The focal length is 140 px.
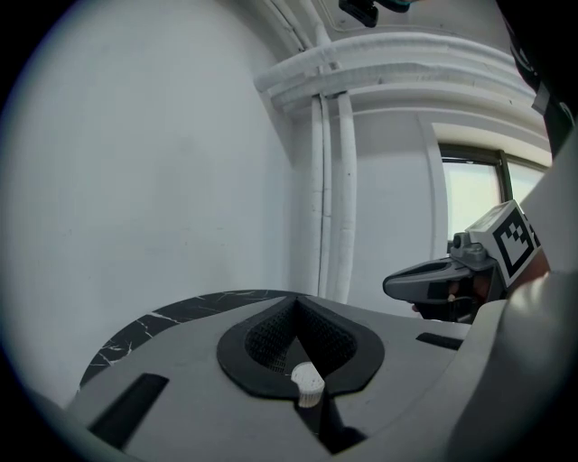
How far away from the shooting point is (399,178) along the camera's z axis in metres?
0.711

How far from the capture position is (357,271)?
849 millimetres

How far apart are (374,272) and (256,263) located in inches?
29.79

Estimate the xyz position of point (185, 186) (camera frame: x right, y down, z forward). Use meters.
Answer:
(-0.397, -0.169, 0.430)

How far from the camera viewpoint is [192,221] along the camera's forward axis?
1.539ft

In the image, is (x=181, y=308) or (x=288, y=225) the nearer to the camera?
(x=181, y=308)

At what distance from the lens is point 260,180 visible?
2.541ft

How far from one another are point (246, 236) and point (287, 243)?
0.407 m

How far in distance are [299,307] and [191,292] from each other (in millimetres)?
572

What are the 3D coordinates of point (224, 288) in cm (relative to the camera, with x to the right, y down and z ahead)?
(-31.4, 27.7, 58.8)

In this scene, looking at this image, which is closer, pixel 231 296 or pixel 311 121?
pixel 231 296

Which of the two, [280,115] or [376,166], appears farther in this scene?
[280,115]

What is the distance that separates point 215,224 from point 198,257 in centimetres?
16.0

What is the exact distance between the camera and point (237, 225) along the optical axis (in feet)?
2.141

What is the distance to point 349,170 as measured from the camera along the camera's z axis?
2.217 feet

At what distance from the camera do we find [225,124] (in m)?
0.531

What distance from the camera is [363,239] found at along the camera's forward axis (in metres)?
0.830

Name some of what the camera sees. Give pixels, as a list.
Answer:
- container (307, 383)
